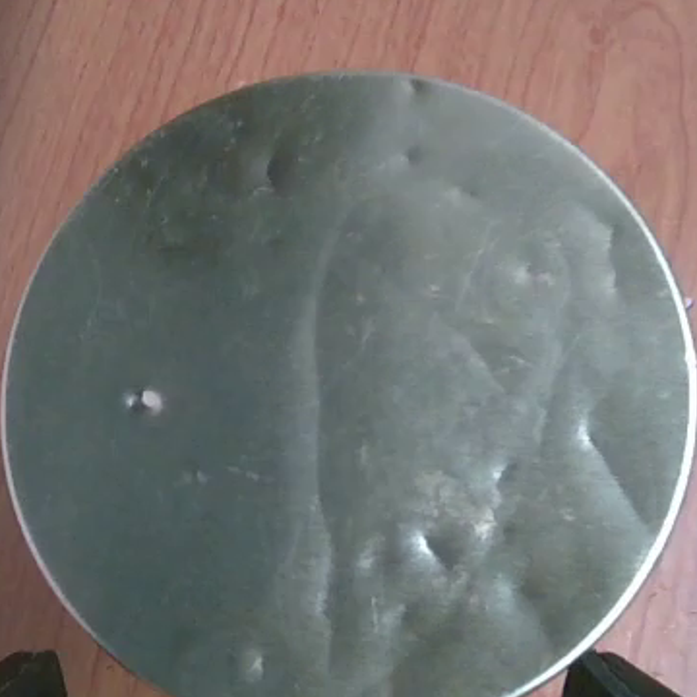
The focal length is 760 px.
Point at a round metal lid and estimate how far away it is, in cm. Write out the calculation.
Location: (347, 403)
Opposite edges: (4, 407), (694, 407)
Size in the image = 694 - 4 = 690 px
True size ≈ 8.0 cm
Distance = focal length · true size / size in the image = 760 · 8.0 / 690 = 8.8 cm
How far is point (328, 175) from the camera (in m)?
0.09
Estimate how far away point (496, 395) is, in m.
0.09
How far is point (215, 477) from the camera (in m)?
0.09
